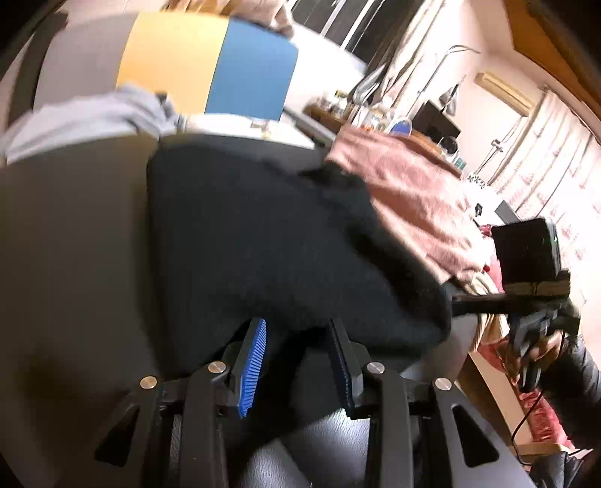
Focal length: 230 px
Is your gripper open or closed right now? It is open.
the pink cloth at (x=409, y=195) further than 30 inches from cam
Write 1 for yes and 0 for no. 0
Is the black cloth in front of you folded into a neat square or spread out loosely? The black cloth is spread out loosely.
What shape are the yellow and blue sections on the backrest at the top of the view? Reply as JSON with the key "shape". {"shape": "broad vertical bands"}
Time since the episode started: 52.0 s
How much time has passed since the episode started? 52.0 seconds have passed since the episode started.
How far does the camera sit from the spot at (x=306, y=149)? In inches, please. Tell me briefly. About 20.6 inches.
